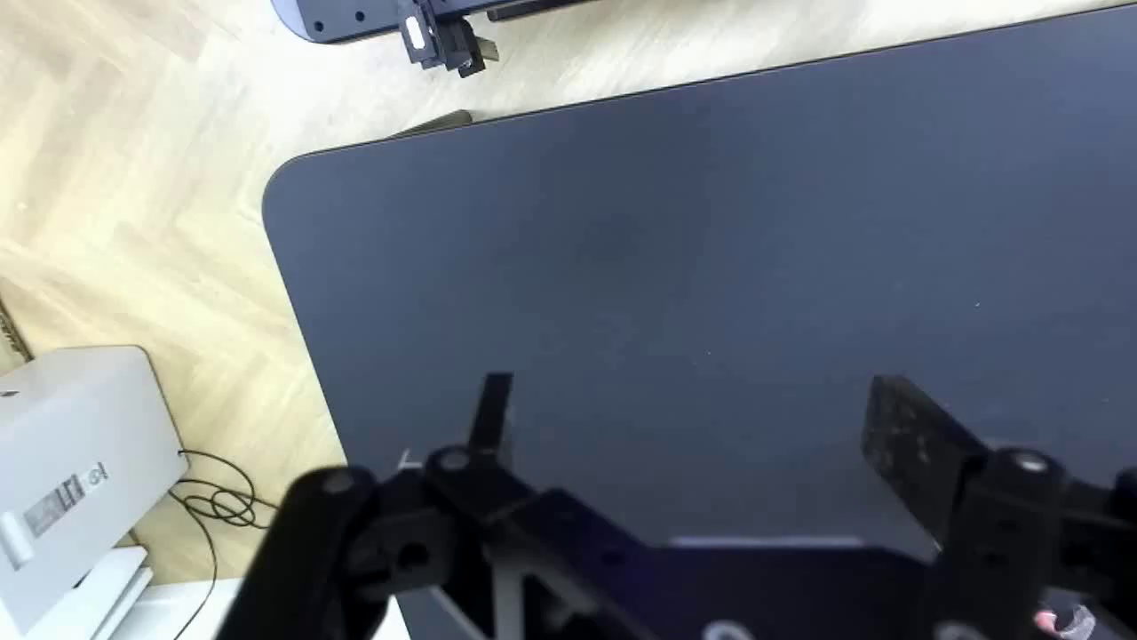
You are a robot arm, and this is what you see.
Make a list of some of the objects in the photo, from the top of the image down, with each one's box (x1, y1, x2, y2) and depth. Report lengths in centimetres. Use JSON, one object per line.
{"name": "white box", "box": [0, 347, 187, 634], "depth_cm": 113.0}
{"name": "black cable", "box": [168, 449, 279, 640], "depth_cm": 137.9}

